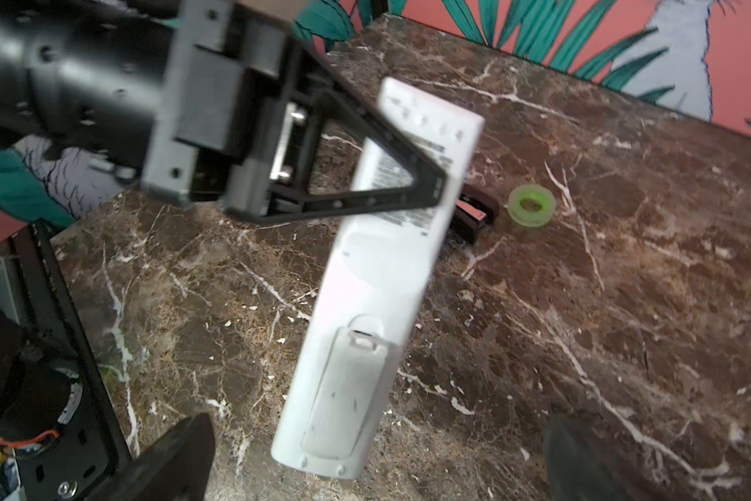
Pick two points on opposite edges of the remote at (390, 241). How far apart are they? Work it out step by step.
Actual size ≈ 17.5 cm
Edges: (319, 476), (435, 96)
Size in pixels = sqrt((435 - 319)^2 + (476 - 96)^2) = 397 px
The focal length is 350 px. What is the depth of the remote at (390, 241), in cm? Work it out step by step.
Distance from the camera = focal length * actual size / size in pixels = 350 * 17.5 / 397 = 15.4 cm
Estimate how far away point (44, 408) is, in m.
0.33
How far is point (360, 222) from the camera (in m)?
0.16
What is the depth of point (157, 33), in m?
0.13
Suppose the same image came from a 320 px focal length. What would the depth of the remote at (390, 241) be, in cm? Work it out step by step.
Distance from the camera = focal length * actual size / size in pixels = 320 * 17.5 / 397 = 14.1 cm
